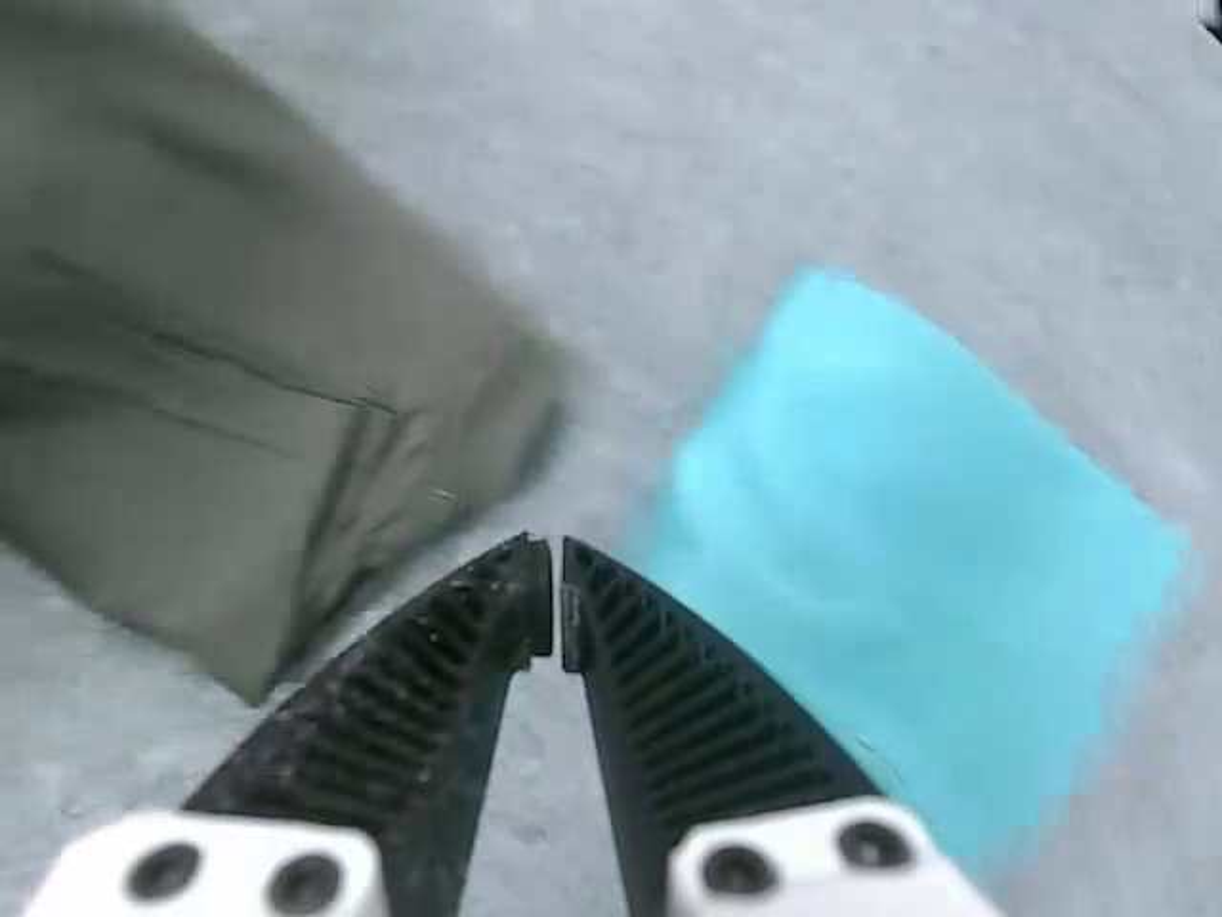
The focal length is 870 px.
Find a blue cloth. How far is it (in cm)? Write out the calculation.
Location: (871, 514)
Edge pixels: (719, 395), (1107, 730)
Apparent size = √((1107 - 719)² + (730 - 395)²) = 513 px
Actual size ≈ 17.1 cm
Depth = focal length · actual size / apparent size = 870 · 17.1 / 513 = 29.0 cm
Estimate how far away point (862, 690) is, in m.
0.267
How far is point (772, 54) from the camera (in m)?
0.301
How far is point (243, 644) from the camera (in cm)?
25.8
